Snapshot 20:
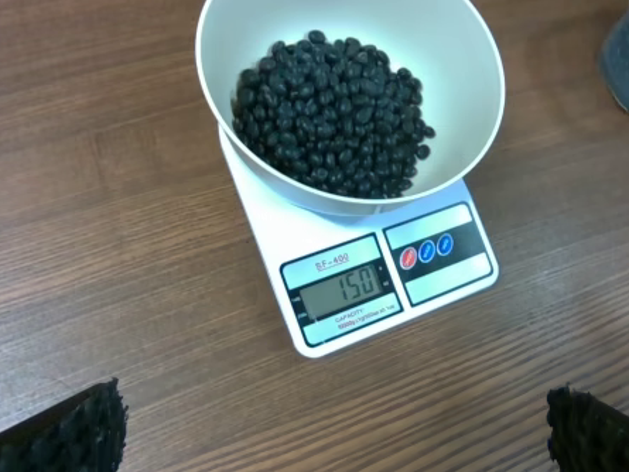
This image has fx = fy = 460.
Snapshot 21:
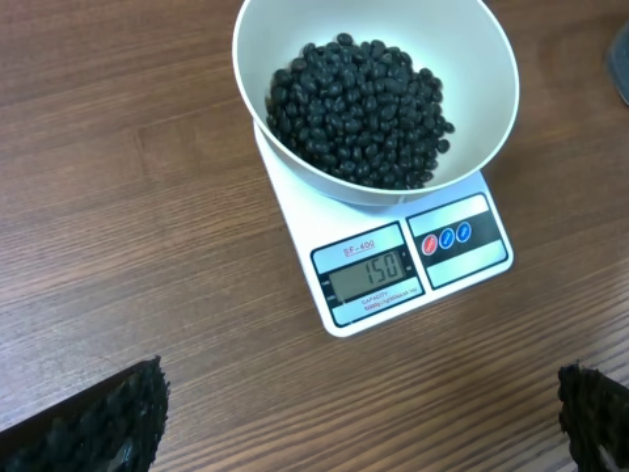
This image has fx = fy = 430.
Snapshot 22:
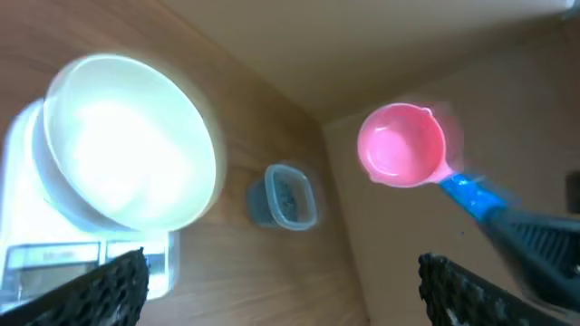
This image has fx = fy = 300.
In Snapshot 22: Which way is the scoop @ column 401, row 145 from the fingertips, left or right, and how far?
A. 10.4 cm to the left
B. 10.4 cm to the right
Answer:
B
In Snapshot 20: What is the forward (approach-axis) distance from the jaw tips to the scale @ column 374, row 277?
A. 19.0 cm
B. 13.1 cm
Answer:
A
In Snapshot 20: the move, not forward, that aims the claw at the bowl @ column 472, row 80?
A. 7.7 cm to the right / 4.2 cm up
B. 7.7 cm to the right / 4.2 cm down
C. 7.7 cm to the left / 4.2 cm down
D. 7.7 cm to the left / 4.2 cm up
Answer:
A
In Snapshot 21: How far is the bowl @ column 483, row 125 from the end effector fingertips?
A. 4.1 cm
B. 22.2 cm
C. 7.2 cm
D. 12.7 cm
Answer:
B
